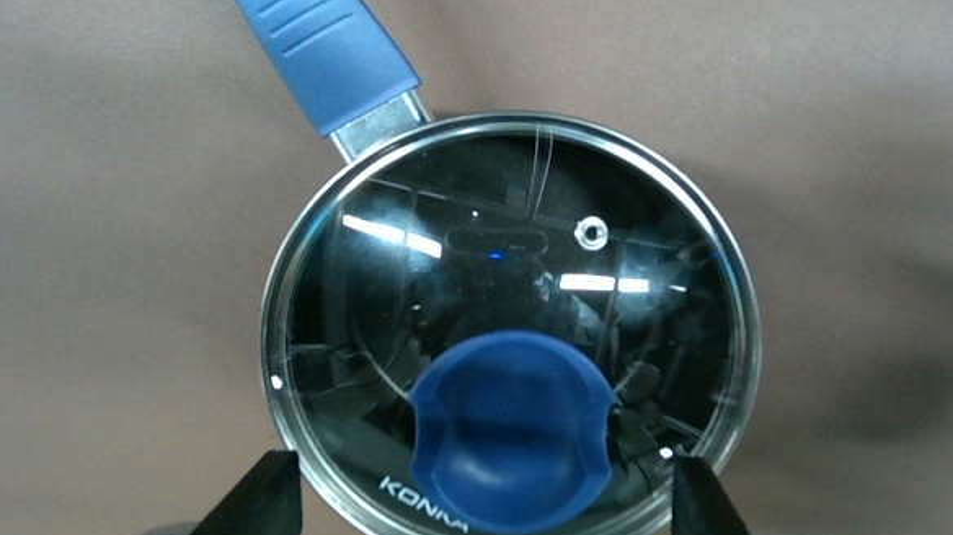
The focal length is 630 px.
Work out how the tool tip must move in its own frame to touch the blue knob. (in centimetres)
Answer:
0.6 cm right, then 1.1 cm up, then 1.7 cm forward.
